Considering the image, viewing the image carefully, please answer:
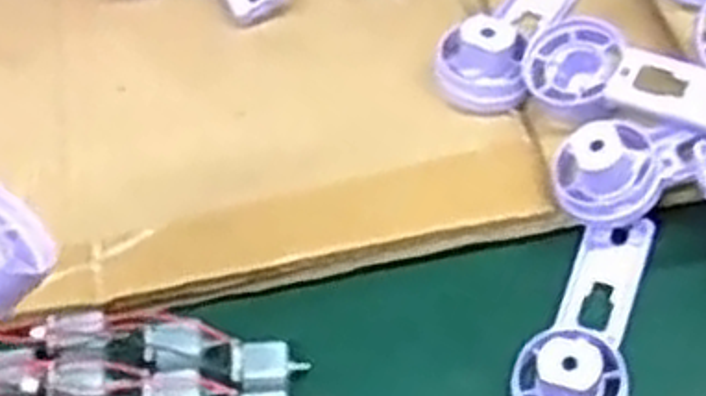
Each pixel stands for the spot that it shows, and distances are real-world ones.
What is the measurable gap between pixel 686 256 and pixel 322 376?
14.0 cm

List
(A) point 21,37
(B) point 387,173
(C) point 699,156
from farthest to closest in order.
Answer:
(A) point 21,37 > (B) point 387,173 > (C) point 699,156

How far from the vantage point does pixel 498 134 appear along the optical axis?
1.676 ft

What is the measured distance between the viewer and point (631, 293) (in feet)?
1.538

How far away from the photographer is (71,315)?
0.472 metres

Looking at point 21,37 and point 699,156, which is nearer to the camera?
point 699,156

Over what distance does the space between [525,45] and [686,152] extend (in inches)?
3.23

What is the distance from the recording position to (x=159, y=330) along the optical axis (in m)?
0.468

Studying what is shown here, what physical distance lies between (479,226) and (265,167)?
0.296 ft

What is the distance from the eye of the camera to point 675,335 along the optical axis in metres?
0.453

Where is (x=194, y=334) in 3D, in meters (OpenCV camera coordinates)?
(-0.056, 0.048, 0.467)

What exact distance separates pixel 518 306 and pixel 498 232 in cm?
3.3

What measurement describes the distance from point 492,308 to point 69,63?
217 millimetres

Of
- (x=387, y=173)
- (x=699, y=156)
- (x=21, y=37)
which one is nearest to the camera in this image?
(x=699, y=156)

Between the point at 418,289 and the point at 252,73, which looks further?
the point at 252,73

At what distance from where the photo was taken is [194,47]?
1.869 ft

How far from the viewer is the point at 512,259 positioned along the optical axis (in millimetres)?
483

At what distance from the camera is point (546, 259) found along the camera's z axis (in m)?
0.481

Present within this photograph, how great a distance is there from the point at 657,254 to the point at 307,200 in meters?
0.136

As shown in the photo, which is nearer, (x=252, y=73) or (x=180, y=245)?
(x=180, y=245)

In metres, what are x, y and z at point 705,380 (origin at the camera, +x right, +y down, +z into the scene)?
(0.124, 0.064, 0.443)

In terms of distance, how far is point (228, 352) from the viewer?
461mm

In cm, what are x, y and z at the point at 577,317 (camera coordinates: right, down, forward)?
(8.2, 4.4, 46.6)
